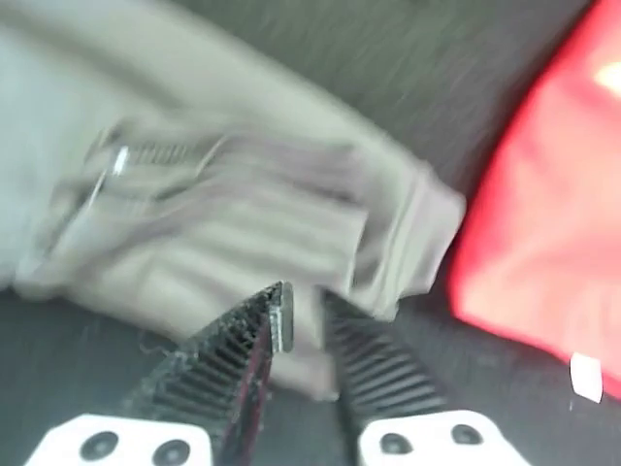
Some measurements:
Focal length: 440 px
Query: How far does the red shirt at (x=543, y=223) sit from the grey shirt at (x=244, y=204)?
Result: 5.0 in
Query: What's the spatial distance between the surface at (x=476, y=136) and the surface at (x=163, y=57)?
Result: 5.6 in
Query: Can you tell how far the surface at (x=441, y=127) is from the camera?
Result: 7.9 in
